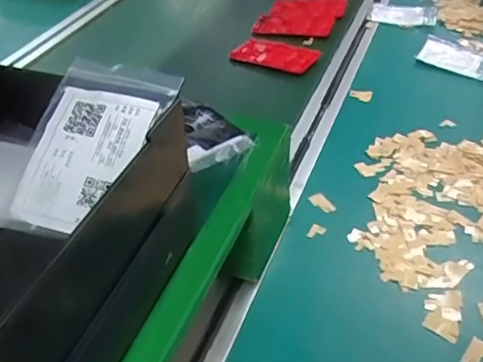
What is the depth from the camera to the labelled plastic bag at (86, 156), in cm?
30.6
